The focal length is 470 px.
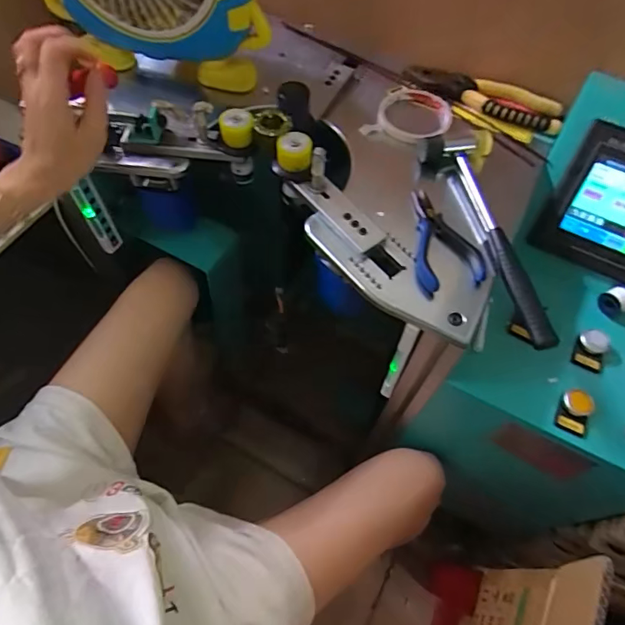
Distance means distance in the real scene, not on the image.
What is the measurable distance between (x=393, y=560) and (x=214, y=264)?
32.25 inches

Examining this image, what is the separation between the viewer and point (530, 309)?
17.40 inches

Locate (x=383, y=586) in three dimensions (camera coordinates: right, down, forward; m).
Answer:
(0.160, 0.617, 1.062)

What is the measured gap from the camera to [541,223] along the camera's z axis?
1.858ft

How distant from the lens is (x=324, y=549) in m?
0.574

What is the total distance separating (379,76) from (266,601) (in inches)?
25.32

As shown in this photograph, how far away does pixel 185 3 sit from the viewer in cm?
51.0

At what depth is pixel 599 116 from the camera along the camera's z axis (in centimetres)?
52.2

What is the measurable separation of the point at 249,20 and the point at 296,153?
0.575 ft

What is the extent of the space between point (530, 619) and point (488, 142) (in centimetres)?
48.9

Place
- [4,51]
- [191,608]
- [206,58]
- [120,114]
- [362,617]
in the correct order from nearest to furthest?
[191,608]
[120,114]
[206,58]
[4,51]
[362,617]

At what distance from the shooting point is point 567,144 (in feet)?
1.781

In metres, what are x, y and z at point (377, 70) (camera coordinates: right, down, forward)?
(0.085, -0.319, 0.621)

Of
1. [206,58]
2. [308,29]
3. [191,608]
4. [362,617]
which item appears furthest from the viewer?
[362,617]

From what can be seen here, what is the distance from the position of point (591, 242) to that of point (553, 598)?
0.380 metres

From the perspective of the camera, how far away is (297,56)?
25.37 inches

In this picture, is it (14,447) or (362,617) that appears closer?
(14,447)

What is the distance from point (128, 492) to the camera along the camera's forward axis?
490 mm

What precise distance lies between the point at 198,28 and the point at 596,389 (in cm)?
59.7

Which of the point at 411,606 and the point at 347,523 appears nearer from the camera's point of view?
the point at 347,523

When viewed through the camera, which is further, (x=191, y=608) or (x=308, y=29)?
(x=308, y=29)

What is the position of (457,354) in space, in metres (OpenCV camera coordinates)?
(0.140, 0.041, 0.455)

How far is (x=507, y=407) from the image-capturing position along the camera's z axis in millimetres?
499
